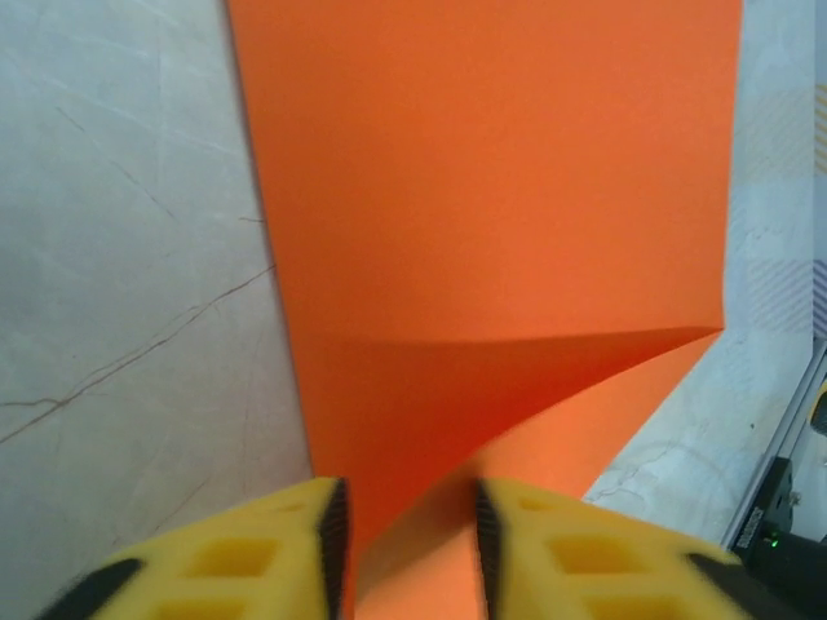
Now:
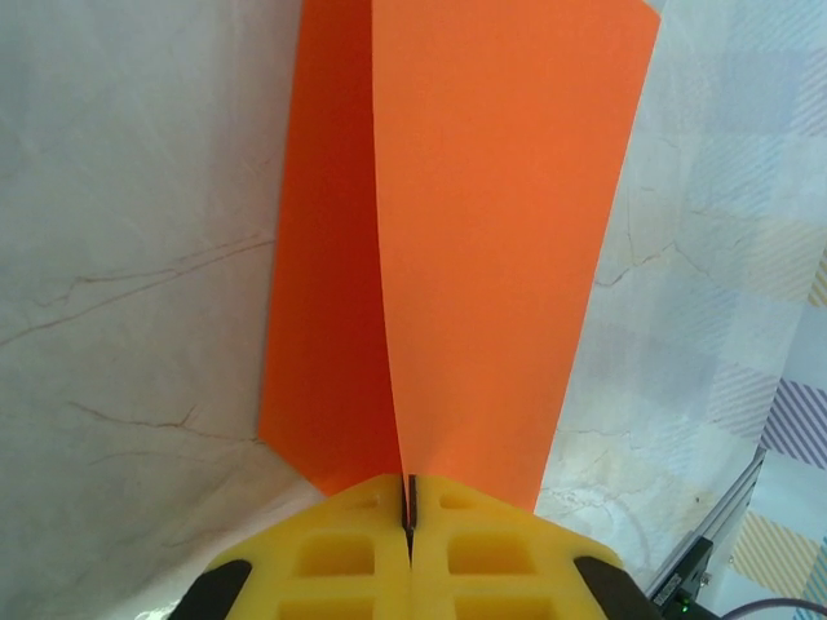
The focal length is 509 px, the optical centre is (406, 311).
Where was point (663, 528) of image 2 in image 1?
[718, 473]
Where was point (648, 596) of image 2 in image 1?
[732, 542]
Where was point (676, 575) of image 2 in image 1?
[756, 509]
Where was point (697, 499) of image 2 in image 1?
[751, 425]
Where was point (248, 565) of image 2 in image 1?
on the gripper
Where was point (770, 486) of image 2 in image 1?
out of view
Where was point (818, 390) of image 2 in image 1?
out of view
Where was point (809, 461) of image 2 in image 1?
out of view
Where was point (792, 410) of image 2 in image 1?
out of view
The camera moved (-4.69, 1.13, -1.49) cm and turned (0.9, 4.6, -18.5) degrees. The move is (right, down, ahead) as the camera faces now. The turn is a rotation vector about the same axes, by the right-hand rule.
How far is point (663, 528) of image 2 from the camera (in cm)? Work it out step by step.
Same point in image 1: (718, 473)
Lens distortion: small
With the camera's turn undone = (718, 473) rotated by (-0.9, -4.6, 18.5) degrees = (602, 557)
Disparity in x = 602 - 663 = -61 px
Pixels from centre = 602 - 406 = 196 px
Depth = (focal length * move right - pixels from centre * move ahead) / disparity = (509 * (-4.69) - 196 * (-1.49)) / (-61) = (-2387.21 - (-292.04)) / (-61) = -2095.17 / (-61) = 34.3 cm
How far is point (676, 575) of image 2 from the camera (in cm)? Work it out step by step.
Same point in image 1: (756, 509)
Lens distortion: small
With the camera's turn undone = (756, 509) rotated by (-0.9, -4.6, 18.5) degrees = (624, 600)
Disparity in x = 624 - 676 = -52 px
Pixels from centre = 624 - 406 = 218 px
Depth = (focal length * move right - pixels from centre * move ahead) / disparity = (509 * (-4.69) - 218 * (-1.49)) / (-52) = (-2387.21 - (-324.82)) / (-52) = -2062.39 / (-52) = 39.7 cm
